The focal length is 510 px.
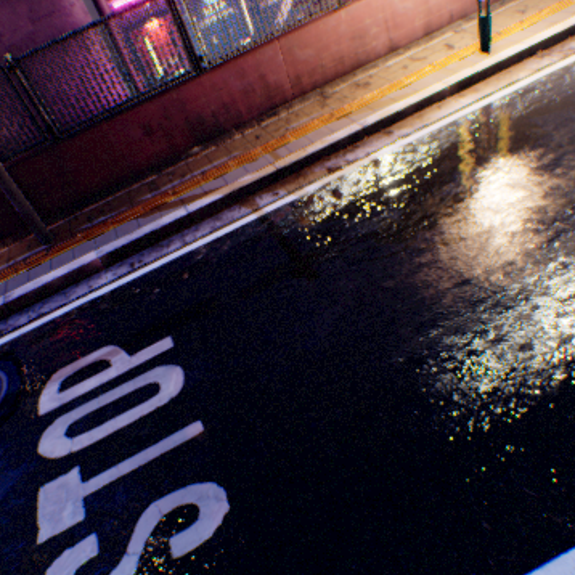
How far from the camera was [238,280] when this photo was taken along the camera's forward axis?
19.5ft

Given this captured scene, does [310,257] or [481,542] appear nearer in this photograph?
[481,542]

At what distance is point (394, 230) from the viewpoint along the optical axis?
580 centimetres

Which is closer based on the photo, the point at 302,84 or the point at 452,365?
the point at 452,365

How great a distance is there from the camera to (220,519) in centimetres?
373

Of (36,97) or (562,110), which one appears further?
(36,97)

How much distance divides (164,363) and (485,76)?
6.22 meters

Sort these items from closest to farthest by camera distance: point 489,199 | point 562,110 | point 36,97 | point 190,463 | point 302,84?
point 190,463 → point 489,199 → point 562,110 → point 36,97 → point 302,84

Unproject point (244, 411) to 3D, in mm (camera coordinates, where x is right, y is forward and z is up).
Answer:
(-382, 4445, -1100)

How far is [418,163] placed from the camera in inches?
265

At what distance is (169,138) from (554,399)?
6878 mm

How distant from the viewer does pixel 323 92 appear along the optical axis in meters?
8.90

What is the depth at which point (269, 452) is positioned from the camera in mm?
4062

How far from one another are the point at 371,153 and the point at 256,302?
3.05m

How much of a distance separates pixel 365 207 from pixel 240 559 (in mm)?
4206

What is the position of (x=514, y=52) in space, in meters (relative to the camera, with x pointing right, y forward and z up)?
(3.27, 7.83, 3.39)

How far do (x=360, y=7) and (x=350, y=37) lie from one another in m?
0.45

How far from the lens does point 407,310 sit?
482cm

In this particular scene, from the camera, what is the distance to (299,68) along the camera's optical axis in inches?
342

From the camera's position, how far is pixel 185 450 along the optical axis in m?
4.30

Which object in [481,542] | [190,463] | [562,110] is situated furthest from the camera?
[562,110]

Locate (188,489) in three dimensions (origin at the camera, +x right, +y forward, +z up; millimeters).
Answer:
(-798, 4005, -1621)

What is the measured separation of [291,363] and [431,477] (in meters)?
1.63
